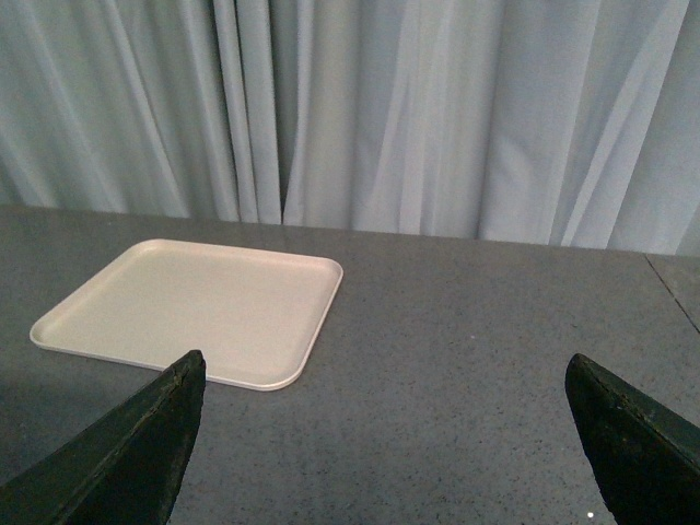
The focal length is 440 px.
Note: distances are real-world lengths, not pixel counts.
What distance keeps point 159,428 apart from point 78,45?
0.736 meters

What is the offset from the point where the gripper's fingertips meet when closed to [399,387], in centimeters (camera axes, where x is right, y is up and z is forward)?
(3.8, -9.0, 30.8)

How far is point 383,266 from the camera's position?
0.594 meters

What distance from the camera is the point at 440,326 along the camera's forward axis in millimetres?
483

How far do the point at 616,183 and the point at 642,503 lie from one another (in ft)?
1.868

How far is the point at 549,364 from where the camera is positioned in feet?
1.415

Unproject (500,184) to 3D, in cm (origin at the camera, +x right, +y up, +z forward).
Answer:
(20.2, 11.3, 58.6)

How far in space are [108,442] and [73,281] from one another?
0.596 m

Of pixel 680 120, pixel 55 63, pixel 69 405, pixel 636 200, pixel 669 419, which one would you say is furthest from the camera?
pixel 55 63

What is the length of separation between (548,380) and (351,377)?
0.618ft

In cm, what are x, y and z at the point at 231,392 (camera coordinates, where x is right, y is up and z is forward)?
(-11.1, -11.6, 40.6)

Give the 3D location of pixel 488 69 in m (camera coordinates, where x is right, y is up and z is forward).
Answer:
(0.170, 0.244, 0.533)

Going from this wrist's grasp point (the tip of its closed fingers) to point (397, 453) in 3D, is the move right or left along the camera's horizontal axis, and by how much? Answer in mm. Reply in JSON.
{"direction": "right", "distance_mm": 30}

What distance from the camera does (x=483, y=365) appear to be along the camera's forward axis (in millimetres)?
432

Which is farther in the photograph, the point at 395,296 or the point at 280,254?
the point at 280,254

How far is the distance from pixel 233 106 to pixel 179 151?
0.143 meters

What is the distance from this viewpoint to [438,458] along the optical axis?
0.345 meters

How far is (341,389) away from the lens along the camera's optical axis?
1.336 feet

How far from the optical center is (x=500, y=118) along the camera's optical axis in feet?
1.782

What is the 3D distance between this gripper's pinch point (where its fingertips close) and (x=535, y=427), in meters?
0.328

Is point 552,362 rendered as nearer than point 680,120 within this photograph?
Yes

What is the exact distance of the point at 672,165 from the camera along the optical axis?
1.713 feet

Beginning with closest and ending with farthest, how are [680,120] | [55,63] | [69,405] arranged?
1. [69,405]
2. [680,120]
3. [55,63]

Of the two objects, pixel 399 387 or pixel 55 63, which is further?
pixel 55 63

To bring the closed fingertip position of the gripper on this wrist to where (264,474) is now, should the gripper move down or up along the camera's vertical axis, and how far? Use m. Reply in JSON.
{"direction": "down", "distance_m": 0.138}

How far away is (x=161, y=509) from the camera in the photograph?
81mm

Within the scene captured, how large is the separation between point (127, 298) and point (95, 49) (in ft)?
1.205
